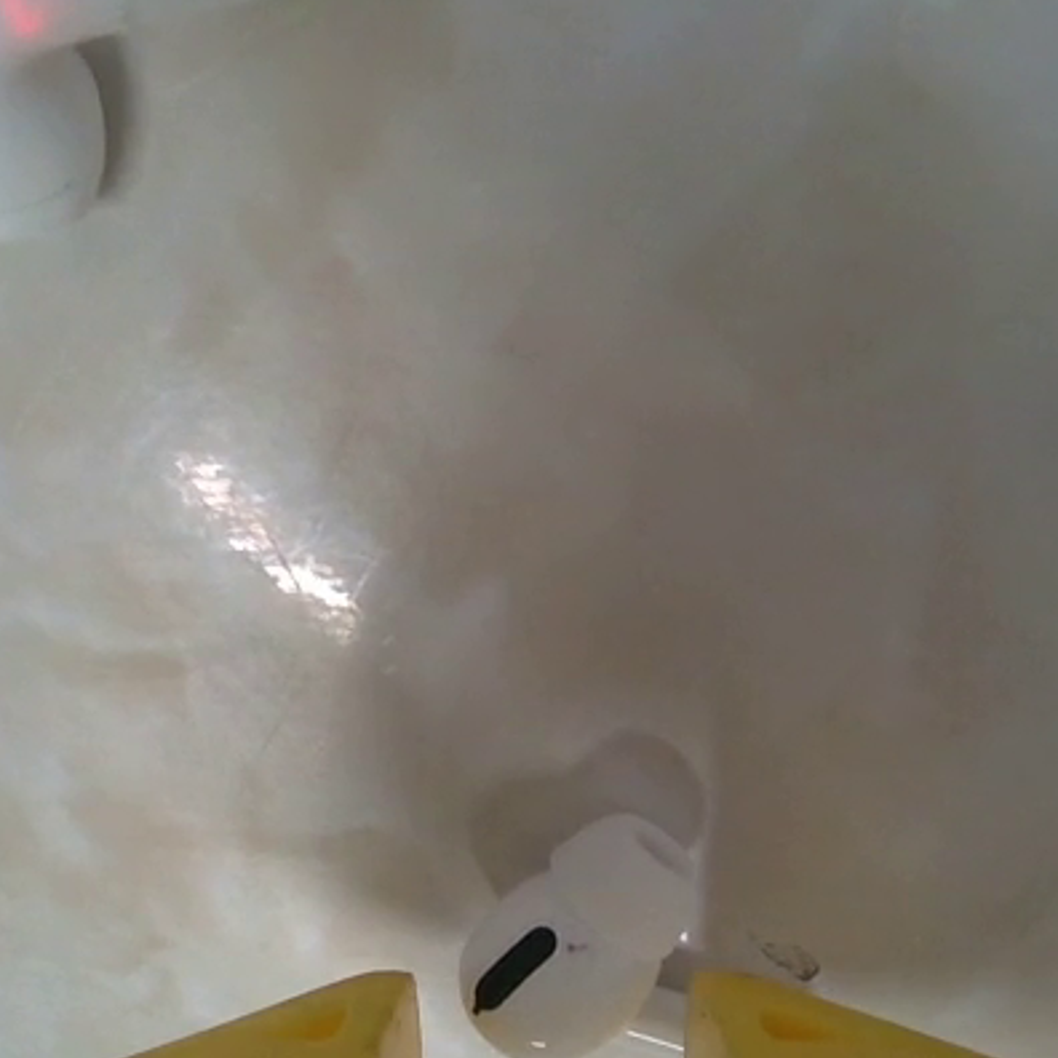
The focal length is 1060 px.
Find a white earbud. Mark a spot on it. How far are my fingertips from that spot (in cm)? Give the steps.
Where the fingertips would meet: pixel (552, 1022), depth ~ 9.3 cm
White earbud: pixel (559, 963), depth ~ 8.8 cm
Ahead = object depth - fingertip depth = 8.8 - 9.3 = -0.5 cm
Right of the fingertips ~ 0.1 cm
Down from the fingertips ~ -0.7 cm
Straight-line distance = sqrt(ahead**2 + right**2 + down**2) = sqrt((-0.5)**2 + 0.1**2 + (-0.7)**2) = 0.9 cm
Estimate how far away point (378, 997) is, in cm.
8.4
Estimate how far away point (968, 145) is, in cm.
7.2
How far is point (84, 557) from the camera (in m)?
0.093
